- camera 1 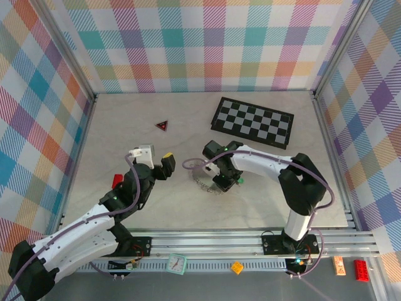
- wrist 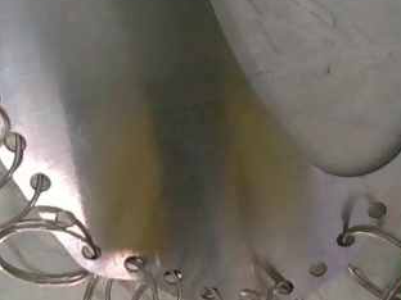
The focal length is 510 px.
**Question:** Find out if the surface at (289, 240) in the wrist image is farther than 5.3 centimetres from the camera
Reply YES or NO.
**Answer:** YES

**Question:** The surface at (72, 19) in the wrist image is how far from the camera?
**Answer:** about 10.1 centimetres

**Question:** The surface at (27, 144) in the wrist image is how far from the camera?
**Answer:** about 10.8 centimetres

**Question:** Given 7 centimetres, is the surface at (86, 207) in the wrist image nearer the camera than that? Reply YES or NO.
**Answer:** NO

